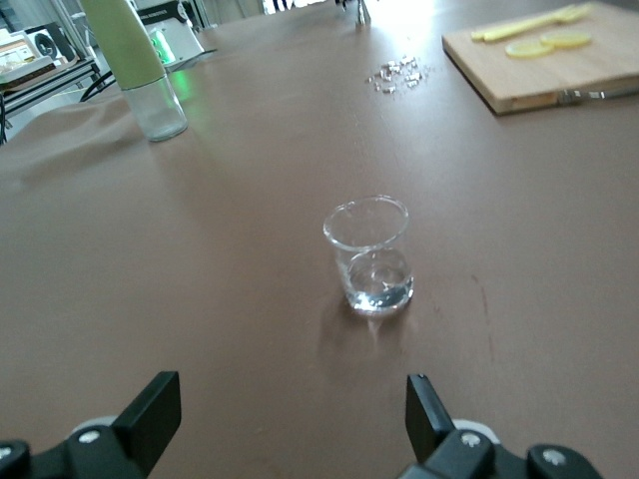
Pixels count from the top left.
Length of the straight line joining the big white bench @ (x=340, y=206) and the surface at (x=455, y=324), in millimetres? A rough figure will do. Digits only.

Not visible

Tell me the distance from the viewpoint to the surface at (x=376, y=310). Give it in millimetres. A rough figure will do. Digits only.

241

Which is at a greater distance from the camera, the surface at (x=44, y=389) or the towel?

No towel visible

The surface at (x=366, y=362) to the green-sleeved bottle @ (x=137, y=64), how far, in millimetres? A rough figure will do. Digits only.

538

